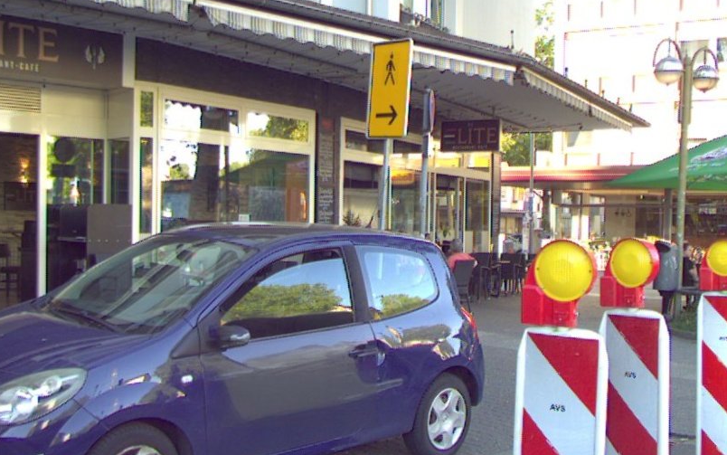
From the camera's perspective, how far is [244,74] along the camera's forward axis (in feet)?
40.4

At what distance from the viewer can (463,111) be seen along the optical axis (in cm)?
1863

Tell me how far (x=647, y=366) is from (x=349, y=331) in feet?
17.9

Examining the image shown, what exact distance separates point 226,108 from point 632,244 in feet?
106

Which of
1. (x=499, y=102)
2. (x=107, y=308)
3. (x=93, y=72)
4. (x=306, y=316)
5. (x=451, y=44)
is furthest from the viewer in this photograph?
(x=499, y=102)

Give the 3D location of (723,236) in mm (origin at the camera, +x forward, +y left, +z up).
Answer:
(35097, -13719, -339)

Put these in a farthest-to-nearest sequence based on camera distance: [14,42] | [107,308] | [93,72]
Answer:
[93,72] → [14,42] → [107,308]

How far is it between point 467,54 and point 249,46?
9.35 feet

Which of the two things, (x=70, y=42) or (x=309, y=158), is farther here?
(x=309, y=158)

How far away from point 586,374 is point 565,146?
27501mm

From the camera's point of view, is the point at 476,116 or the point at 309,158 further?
the point at 476,116

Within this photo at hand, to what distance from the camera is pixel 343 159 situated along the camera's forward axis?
47.7 feet

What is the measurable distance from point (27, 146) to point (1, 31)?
5.44m

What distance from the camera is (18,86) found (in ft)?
34.1

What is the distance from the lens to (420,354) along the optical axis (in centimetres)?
563

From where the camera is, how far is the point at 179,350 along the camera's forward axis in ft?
14.3

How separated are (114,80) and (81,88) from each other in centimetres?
71

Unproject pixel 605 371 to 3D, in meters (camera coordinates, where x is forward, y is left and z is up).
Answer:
(9.33, -2.46, -1.42)

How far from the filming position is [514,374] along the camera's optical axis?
29.3 ft

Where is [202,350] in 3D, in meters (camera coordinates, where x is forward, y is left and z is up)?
(4.47, 0.81, -0.60)

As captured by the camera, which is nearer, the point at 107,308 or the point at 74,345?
the point at 74,345

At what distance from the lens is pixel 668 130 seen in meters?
33.6

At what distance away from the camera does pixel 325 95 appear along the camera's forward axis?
13744 mm
